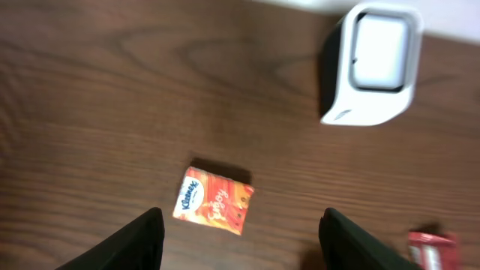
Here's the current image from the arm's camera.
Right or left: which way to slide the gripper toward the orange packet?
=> left
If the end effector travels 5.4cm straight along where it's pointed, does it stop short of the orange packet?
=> yep
